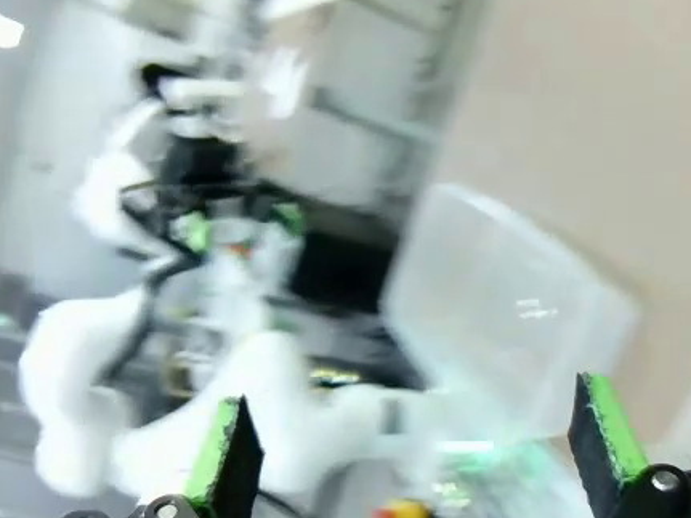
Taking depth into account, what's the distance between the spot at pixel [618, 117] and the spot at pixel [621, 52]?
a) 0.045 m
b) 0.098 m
b
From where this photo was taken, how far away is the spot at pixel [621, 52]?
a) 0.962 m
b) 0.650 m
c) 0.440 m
b
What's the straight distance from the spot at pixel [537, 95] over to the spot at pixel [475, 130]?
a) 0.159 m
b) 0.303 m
a
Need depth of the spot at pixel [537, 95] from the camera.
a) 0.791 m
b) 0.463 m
a
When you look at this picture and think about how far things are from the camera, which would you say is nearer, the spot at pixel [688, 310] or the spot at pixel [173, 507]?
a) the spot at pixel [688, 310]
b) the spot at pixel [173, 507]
b
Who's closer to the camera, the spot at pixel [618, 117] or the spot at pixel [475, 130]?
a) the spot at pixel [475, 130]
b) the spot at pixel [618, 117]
b
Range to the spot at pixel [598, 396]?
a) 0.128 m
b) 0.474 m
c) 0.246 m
a
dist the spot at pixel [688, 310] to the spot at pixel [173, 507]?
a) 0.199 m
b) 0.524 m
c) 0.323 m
b
